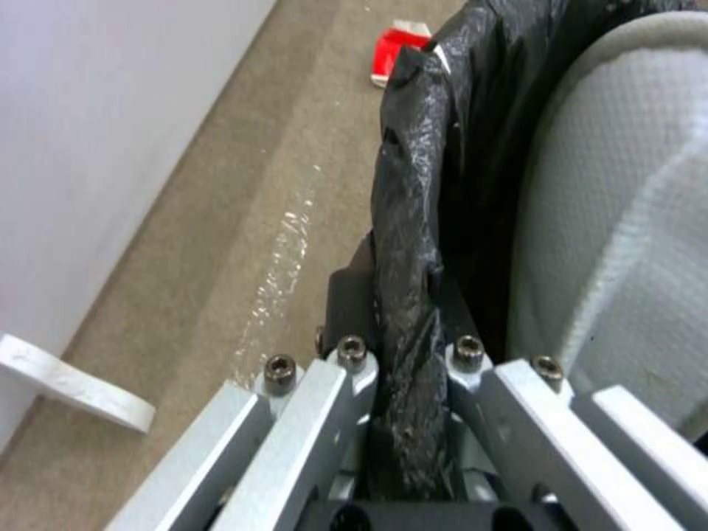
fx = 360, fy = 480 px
What distance is the spot at pixel (419, 262) from the camera at? (Unit: mm) Format: JSON Answer: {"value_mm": 100}
Is it the spot at pixel (571, 352) or the spot at pixel (251, 427) that's farther from the camera? Format: JSON Answer: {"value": "spot at pixel (571, 352)"}
I'd like the distance from the camera to the spot at pixel (165, 247). (Unit: mm) Format: JSON Answer: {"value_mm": 574}
Along the viewing direction, how far away is the spot at pixel (388, 184)? (Unit: mm) Format: JSON Answer: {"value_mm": 111}
How far away does the spot at pixel (560, 324) sit from the point where this was shot? (Unit: mm) Format: JSON Answer: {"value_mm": 148}
Distance of the spot at pixel (270, 341) from the lens? (Unit: mm) Format: JSON Answer: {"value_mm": 526}
